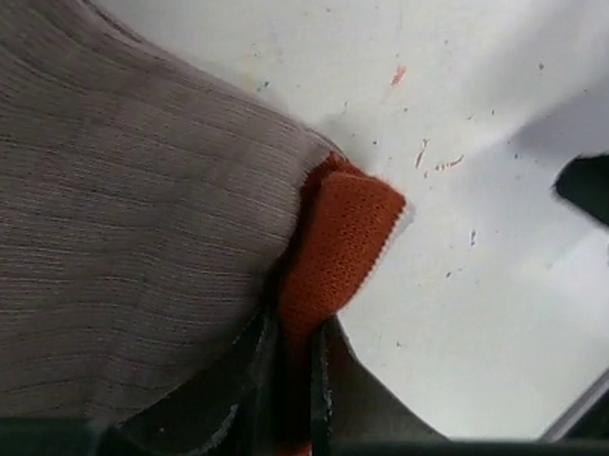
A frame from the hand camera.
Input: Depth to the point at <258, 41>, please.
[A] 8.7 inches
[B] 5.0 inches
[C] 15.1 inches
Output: B
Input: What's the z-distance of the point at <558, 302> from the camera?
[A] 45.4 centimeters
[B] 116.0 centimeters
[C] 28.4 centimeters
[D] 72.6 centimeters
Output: C
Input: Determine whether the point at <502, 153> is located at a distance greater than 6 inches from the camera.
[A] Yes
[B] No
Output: A
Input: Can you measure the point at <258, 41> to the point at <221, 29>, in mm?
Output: 9 millimeters
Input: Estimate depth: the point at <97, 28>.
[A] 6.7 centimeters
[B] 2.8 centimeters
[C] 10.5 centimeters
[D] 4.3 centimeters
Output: C
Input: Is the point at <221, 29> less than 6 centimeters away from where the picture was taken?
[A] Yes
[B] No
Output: B
